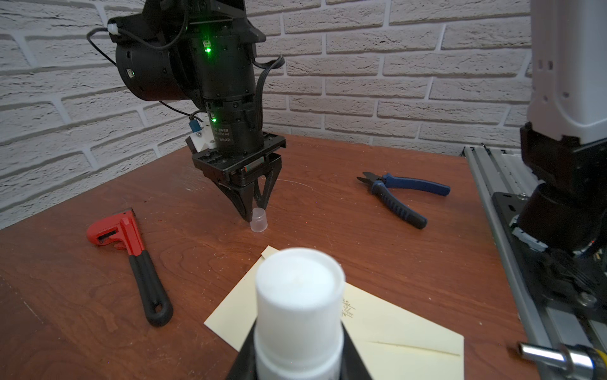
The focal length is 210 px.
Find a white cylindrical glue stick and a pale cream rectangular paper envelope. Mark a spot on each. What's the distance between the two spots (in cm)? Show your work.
White cylindrical glue stick: pixel (298, 354), depth ≈ 5.7 cm
Pale cream rectangular paper envelope: pixel (405, 347), depth ≈ 19.2 cm
Gap across the image ≈ 13.0 cm
Depth gap = 19.2 − 5.7 = 13.5 cm
Straight-line distance = √(gap across the image² + depth gap²) = √(13.0² + 13.5²) = 18.7 cm
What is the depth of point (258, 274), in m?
0.063
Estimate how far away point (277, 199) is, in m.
0.389
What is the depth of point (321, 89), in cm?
60.7
